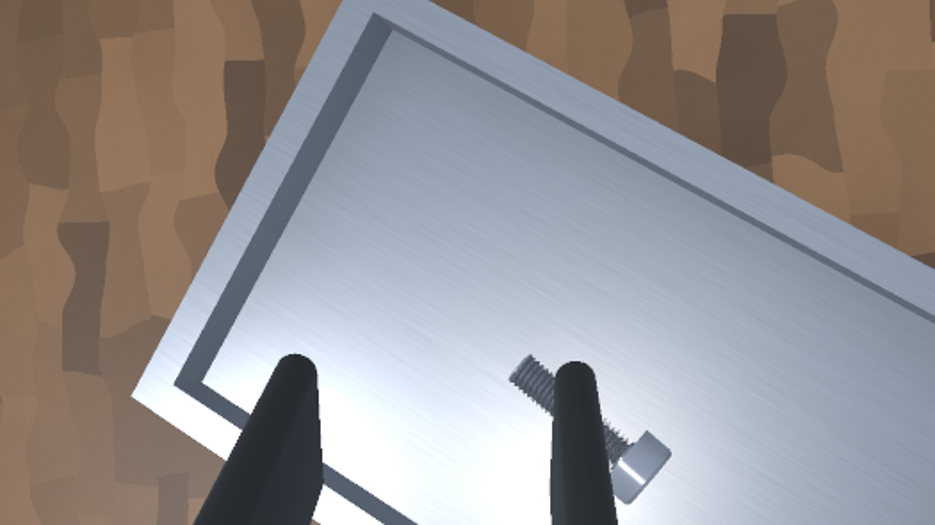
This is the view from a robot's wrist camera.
In the left-right direction, how far is the tray at 690,317 from the fingers in centimetres?
Answer: 4.9 cm to the right.
Shift the hand to face the bolt at 624,456: how much over and up or down in centimetres?
Answer: 3.3 cm to the right, 3.8 cm down.
Find: distance between gripper tips and pixel 408,161. Answer in centimetres.
Answer: 10.6 cm.
